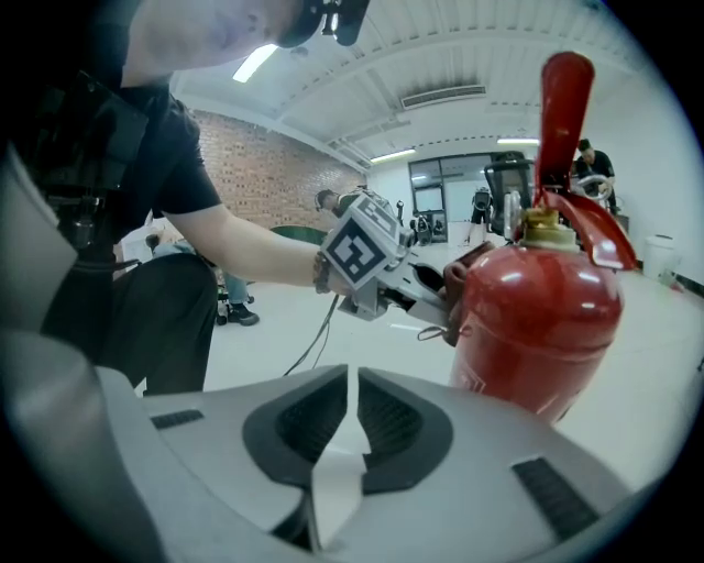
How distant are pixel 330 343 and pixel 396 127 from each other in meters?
4.106

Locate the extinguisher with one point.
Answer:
(539, 319)

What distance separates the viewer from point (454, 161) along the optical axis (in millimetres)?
3725

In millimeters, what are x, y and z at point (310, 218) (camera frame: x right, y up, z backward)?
(-770, 1163, -3027)

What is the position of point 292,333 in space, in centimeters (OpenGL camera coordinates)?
(-29.1, -27.1, -77.2)

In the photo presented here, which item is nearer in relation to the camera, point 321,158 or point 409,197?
point 321,158

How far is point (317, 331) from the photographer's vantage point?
773 millimetres

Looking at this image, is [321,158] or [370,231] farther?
[321,158]

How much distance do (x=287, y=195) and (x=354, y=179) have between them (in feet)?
8.477

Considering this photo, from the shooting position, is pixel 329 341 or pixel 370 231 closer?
pixel 370 231

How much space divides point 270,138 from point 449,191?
181.39 inches

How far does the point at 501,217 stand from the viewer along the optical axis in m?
1.171

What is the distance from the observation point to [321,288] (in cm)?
24.6

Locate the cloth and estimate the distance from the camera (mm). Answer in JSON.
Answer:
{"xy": [453, 285], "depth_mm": 166}

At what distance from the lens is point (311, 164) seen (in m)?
2.920

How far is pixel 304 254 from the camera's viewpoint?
0.795 ft

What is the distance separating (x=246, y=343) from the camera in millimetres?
705

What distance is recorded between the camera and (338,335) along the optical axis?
71.9 centimetres

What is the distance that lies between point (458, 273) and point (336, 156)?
4528 mm
